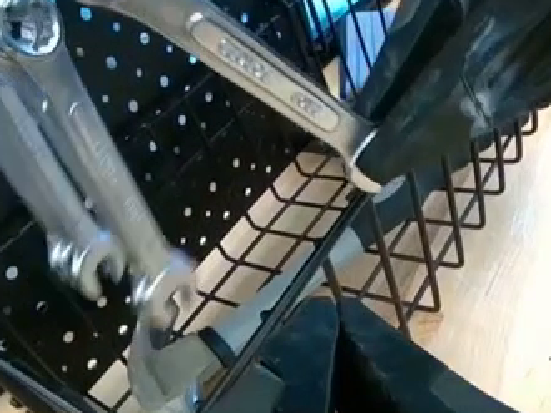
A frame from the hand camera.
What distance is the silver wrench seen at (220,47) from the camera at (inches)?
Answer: 5.3
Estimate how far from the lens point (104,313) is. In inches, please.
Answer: 11.6
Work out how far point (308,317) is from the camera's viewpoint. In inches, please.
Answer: 3.7
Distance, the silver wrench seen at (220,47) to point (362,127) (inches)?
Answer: 1.9
